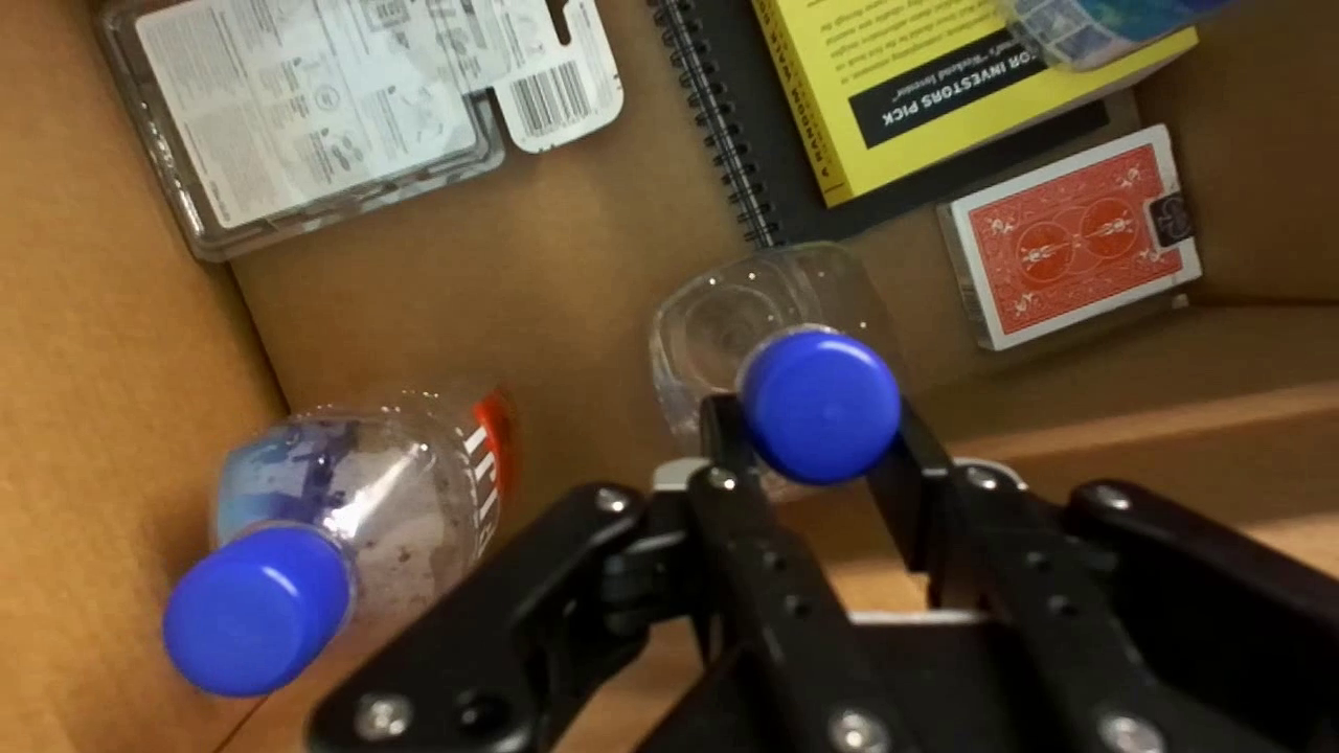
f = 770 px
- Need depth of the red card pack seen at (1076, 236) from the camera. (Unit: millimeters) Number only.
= 314
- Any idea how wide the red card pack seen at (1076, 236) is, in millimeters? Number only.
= 66
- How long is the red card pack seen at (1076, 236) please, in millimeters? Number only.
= 95
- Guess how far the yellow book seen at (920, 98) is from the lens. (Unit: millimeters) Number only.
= 282
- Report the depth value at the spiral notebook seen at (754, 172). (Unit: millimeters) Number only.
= 311
